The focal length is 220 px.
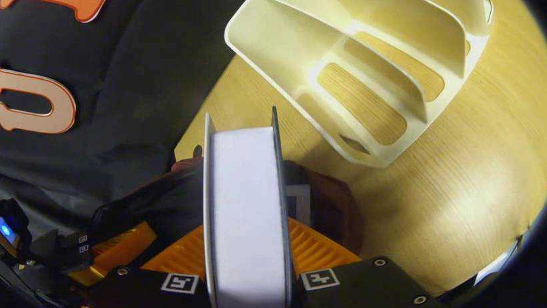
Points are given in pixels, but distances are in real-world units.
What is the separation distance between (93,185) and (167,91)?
1.663ft

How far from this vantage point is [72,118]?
0.371 metres

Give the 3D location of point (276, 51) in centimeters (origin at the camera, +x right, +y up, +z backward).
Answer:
(0.9, 16.6, -27.7)

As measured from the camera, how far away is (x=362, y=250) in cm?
25.5

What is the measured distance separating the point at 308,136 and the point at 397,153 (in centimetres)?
14.8

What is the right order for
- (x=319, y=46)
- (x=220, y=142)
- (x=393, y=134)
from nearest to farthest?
(x=220, y=142) < (x=393, y=134) < (x=319, y=46)

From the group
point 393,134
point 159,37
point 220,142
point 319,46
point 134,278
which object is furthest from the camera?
point 159,37

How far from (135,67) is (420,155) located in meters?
0.563

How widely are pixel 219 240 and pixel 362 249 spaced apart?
0.244 metres

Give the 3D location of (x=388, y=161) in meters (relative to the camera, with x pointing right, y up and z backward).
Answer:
(0.151, -0.015, -0.252)

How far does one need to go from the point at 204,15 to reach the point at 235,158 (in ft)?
1.420

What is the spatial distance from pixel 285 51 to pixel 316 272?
1.008 ft

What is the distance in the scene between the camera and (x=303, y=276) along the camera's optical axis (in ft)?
0.244

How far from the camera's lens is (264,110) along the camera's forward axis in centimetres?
42.5

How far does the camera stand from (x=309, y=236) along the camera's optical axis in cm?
11.5

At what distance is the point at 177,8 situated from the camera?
0.306m

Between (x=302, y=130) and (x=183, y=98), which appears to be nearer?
(x=302, y=130)

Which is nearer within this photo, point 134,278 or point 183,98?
point 134,278

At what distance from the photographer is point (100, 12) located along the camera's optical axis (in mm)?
210

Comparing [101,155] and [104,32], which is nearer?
[104,32]

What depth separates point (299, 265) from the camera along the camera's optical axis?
0.296 feet

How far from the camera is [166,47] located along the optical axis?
376 mm

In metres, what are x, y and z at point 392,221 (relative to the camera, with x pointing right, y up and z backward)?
(0.158, -0.103, -0.235)
